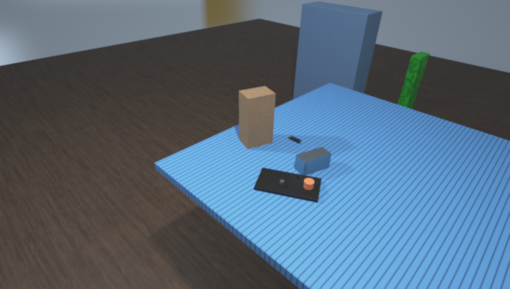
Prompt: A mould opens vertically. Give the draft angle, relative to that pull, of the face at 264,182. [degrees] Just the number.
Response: 90

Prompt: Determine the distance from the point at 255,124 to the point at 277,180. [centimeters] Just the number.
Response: 21.6

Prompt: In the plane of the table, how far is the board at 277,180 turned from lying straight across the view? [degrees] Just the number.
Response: 16

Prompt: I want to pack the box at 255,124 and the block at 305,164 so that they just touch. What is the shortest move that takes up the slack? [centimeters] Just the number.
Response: 15.9

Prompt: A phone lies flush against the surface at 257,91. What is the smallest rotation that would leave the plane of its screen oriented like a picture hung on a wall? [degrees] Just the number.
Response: 90

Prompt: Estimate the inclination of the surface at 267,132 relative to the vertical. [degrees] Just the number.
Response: 0

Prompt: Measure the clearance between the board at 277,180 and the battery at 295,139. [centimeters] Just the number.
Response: 18.2

